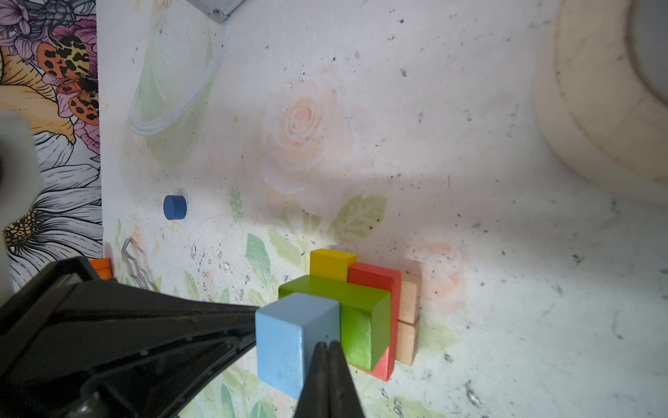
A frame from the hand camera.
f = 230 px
Quick one: depth of the spot at pixel (428, 136)?
Answer:
14.7cm
Quick one: depth of the spot at pixel (554, 219)?
Answer:
11.7cm
Quick one: depth of the spot at pixel (68, 355)?
Answer:
8.1cm
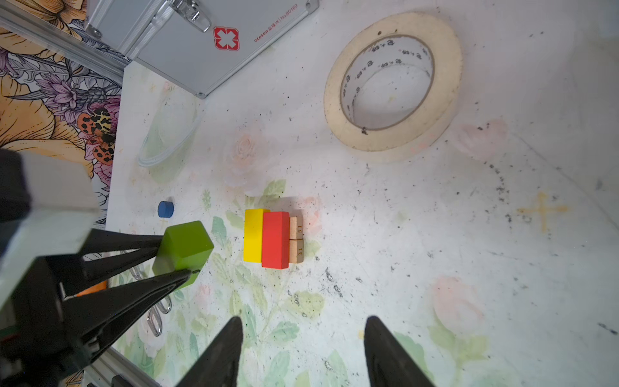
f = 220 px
Quick one: depth of the spot at pixel (421, 97)?
Answer:
20.6cm
Quick one: depth of the spot at pixel (374, 365)?
Answer:
8.1cm
Quick one: depth of the spot at pixel (324, 63)?
Answer:
26.9cm
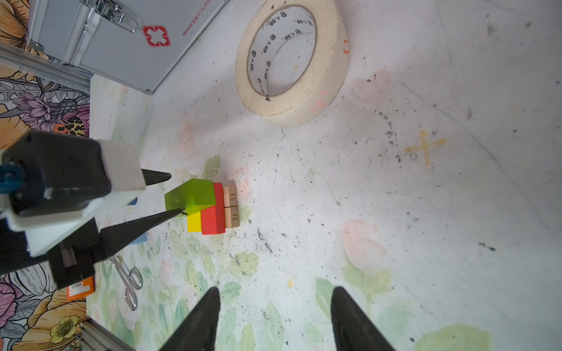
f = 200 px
Quick one: depth of the spot at pixel (339, 293)?
Answer:
8.6cm
Quick one: depth of the spot at pixel (194, 334)?
Answer:
6.6cm
Quick one: depth of the spot at pixel (261, 49)?
Answer:
22.0cm
